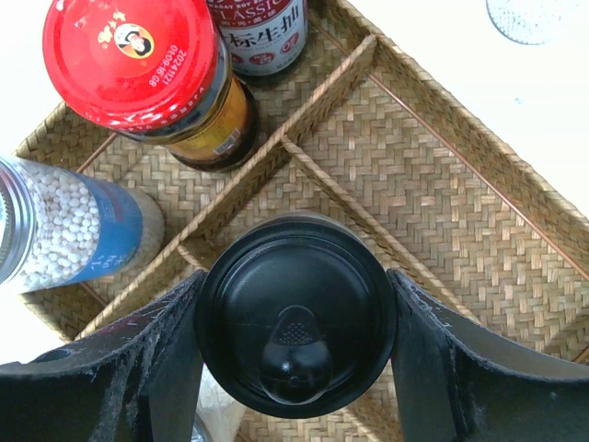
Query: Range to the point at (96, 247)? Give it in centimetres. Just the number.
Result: 19.8
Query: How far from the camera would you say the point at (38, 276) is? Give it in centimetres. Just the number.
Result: 16.9
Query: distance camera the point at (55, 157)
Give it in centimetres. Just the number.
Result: 26.3
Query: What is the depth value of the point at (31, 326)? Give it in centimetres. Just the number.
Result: 29.4
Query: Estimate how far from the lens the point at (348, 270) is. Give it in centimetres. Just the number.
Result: 11.9
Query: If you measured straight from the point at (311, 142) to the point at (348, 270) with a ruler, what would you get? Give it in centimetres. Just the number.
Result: 18.0
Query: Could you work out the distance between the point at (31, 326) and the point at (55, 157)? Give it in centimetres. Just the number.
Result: 12.7
